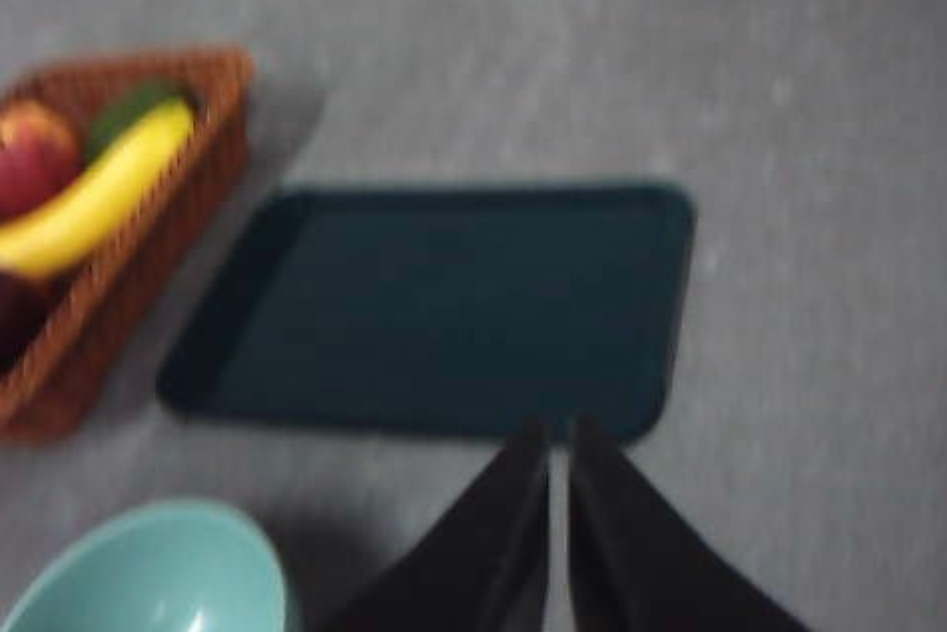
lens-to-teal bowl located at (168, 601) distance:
367 millimetres
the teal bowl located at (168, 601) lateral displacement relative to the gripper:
157 millimetres left
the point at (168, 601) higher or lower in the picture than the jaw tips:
lower
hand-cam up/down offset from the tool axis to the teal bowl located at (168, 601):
201 millimetres down
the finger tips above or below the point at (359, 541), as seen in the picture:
above
